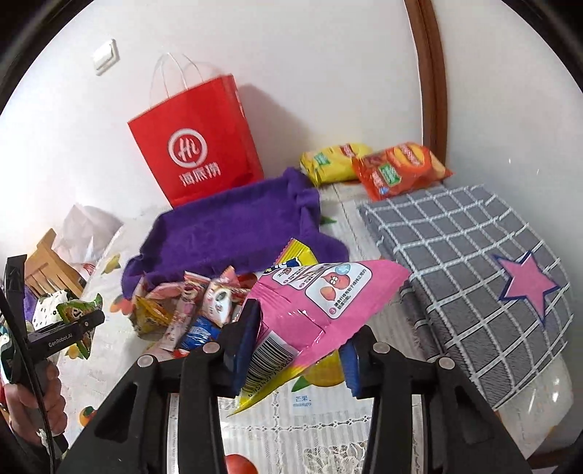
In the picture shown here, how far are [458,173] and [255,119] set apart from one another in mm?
544

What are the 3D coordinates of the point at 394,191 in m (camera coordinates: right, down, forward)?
(0.173, -0.101, 0.360)

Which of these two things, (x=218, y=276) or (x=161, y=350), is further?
(x=218, y=276)

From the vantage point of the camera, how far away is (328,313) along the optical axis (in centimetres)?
8.8

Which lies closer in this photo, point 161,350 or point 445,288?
point 445,288

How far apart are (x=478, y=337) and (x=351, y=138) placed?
1.718 ft

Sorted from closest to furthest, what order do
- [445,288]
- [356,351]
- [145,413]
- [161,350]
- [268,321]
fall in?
[145,413] < [356,351] < [268,321] < [445,288] < [161,350]

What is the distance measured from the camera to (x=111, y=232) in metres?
0.591

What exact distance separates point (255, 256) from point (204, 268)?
0.081 meters

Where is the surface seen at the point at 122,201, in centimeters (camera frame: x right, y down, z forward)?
(-56.5, -15.4, 55.9)

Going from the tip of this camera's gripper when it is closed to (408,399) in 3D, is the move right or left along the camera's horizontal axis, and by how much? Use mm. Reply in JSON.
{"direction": "right", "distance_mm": 32}

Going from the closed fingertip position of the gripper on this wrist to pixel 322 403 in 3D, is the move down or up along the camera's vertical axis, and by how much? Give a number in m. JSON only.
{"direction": "down", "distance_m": 0.110}

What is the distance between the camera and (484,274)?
198mm

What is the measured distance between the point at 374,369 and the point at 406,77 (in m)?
0.640

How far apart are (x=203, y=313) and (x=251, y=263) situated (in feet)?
0.310

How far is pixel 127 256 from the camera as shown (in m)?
0.434

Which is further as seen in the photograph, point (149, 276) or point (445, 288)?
point (149, 276)

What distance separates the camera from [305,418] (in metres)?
0.165

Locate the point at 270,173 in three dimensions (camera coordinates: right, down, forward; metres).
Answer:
(-0.066, -0.197, 0.569)

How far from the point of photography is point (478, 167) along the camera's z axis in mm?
374

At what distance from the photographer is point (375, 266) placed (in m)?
0.097

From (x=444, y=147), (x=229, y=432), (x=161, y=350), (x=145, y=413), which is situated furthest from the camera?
(x=444, y=147)

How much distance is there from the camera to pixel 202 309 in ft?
0.872

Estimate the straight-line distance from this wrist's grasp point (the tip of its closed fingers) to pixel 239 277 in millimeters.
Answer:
200

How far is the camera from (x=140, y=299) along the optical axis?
0.782 ft

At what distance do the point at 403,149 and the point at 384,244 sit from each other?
242 millimetres

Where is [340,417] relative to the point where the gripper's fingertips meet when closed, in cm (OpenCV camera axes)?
(4.0, 11.9, 3.1)
